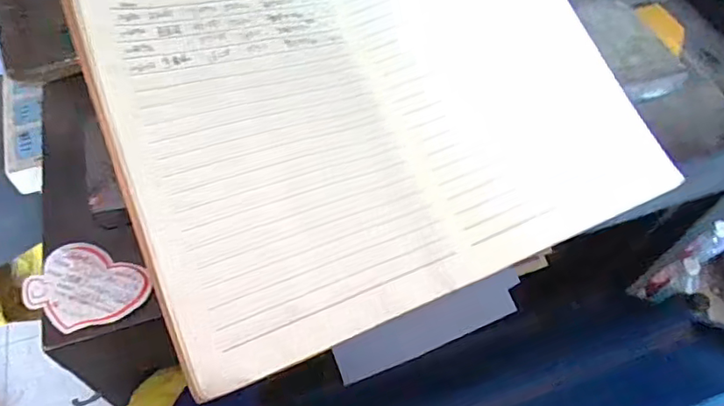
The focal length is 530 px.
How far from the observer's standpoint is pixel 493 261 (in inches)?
13.01

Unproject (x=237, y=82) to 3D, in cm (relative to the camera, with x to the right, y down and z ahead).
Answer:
(-7.9, -7.6, 32.8)

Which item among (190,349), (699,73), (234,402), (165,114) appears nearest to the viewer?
(190,349)

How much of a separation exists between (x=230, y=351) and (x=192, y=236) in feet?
0.207

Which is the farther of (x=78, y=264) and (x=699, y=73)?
(x=699, y=73)

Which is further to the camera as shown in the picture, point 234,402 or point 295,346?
point 234,402

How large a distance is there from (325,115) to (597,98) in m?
0.213

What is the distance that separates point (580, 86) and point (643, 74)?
0.062 metres

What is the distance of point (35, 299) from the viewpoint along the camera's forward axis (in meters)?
0.311

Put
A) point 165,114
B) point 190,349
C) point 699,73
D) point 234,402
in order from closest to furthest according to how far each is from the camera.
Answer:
point 190,349
point 165,114
point 234,402
point 699,73

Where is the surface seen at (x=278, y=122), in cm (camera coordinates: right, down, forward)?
(-5.3, -5.1, 32.7)

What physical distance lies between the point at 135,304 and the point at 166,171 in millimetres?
83

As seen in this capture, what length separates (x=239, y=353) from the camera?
27.9 cm

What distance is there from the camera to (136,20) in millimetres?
309

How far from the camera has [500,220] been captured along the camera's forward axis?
35.9 centimetres

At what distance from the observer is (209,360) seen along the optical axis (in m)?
0.271

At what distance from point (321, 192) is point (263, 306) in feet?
0.241

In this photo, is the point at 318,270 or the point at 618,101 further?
the point at 618,101

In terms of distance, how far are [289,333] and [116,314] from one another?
0.104m

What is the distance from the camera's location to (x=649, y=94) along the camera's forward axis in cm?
43.0

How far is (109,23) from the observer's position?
0.979ft

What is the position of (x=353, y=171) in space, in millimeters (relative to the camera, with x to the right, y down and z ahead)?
(-6, -20, 329)

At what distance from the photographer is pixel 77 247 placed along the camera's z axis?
0.325 m
